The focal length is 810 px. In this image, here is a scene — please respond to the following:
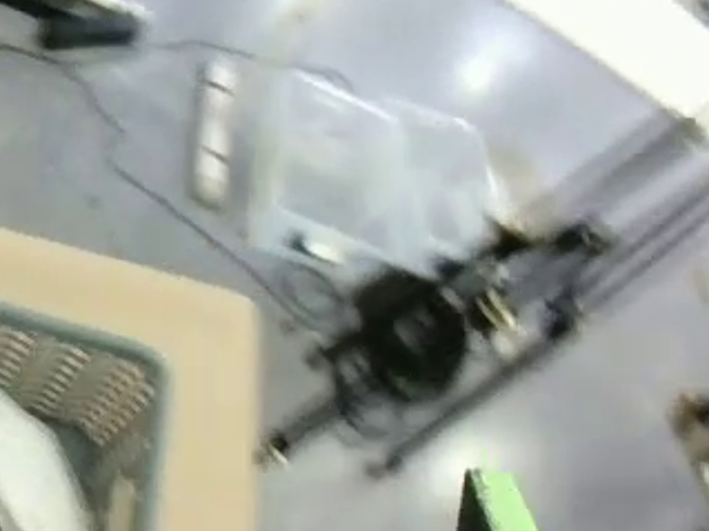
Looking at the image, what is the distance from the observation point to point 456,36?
10.040 ft

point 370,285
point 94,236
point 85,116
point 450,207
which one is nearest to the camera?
point 94,236

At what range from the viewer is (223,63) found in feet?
7.168

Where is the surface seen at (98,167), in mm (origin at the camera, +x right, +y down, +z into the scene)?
(-579, -229, 1782)

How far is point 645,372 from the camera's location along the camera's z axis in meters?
2.621

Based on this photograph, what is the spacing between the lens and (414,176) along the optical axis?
85.50 inches

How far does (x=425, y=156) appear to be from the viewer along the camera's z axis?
2.431m

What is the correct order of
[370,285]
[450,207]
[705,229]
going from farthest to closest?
1. [705,229]
2. [450,207]
3. [370,285]

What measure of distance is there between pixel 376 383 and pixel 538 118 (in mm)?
1600

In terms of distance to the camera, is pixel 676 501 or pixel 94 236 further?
pixel 676 501

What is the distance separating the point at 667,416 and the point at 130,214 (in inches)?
73.58

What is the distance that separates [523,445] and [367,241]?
685 millimetres

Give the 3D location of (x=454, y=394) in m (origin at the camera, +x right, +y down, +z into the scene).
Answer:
(0.260, 0.328, 2.060)

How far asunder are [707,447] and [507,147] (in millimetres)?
1261

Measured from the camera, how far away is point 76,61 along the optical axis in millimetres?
1912

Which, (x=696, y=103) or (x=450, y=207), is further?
(x=450, y=207)

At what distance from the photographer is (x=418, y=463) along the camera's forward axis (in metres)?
1.868

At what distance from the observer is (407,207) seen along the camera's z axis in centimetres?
211.2

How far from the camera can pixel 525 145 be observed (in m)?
2.908

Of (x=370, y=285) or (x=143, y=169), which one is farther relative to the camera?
(x=370, y=285)

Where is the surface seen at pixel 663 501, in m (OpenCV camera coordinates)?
(0.983, 0.714, 2.344)

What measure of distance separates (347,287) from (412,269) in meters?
0.194

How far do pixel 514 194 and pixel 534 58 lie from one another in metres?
0.956
